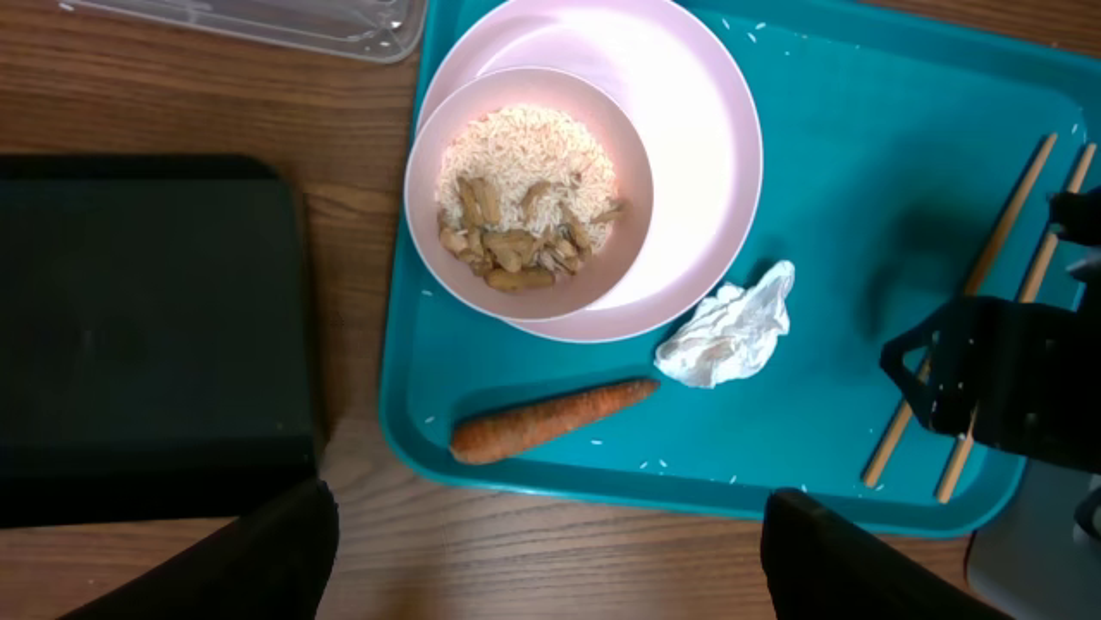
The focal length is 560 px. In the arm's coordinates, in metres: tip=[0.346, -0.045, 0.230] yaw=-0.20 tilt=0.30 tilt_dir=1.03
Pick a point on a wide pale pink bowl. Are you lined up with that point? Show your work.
Wide pale pink bowl: pixel (525, 85)
Going straight down, the gripper lands at: (511, 313)
Gap right in the image ≈ 0.007 m
Gap up in the image ≈ 0.111 m
Image right, in the arm's axes = (cos(yaw), sin(yaw)) = (cos(-0.20), sin(-0.20)) = (0.980, -0.199)
Image up, in the arm's axes = (-sin(yaw), cos(yaw)) = (0.199, 0.980)
Move = gap right × image right + gap up × image up = 0.007 × (0.980, -0.199) + 0.111 × (0.199, 0.980) = (0.029, 0.107) m
Goal = tip + move = (0.346, -0.045) + (0.029, 0.107) = (0.375, 0.062) m
Length of the move = √(0.029² + 0.107²) = 0.111 m
Lined up (within 0.02 m)? 0.111 ≥ 0.02, so no
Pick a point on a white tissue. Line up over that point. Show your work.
White tissue: pixel (716, 352)
Going straight down, the gripper lands at: (511, 313)
Gap right in the image ≈ 0.118 m
Gap up in the image ≈ -0.027 m
Image right, in the arm's axes = (cos(yaw), sin(yaw)) = (cos(-0.20), sin(-0.20)) = (0.980, -0.199)
Image up, in the arm's axes = (-sin(yaw), cos(yaw)) = (0.199, 0.980)
Move = gap right × image right + gap up × image up = 0.118 × (0.980, -0.199) + (-0.027) × (0.199, 0.980) = (0.110, -0.050) m
Goal = tip + move = (0.346, -0.045) + (0.110, -0.050) = (0.456, -0.095) m
Length of the move = √(0.110² + (-0.050)²) = 0.121 m
Lined up to begin with (within 0.02 m)? 0.121 ≥ 0.02, so no
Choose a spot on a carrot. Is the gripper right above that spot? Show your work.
Carrot: pixel (491, 438)
Going straight down, the gripper lands at: (511, 313)
Gap right in the image ≈ -0.011 m
Gap up in the image ≈ -0.077 m
Image right, in the arm's axes = (cos(yaw), sin(yaw)) = (cos(-0.20), sin(-0.20)) = (0.980, -0.199)
Image up, in the arm's axes = (-sin(yaw), cos(yaw)) = (0.199, 0.980)
Move = gap right × image right + gap up × image up = -0.011 × (0.980, -0.199) + (-0.077) × (0.199, 0.980) = (-0.026, -0.073) m
Goal = tip + move = (0.346, -0.045) + (-0.026, -0.073) = (0.320, -0.118) m
Length of the move = √((-0.026)² + (-0.073)²) = 0.077 m
Lined up (within 0.02 m)? 0.077 ≥ 0.02, so no
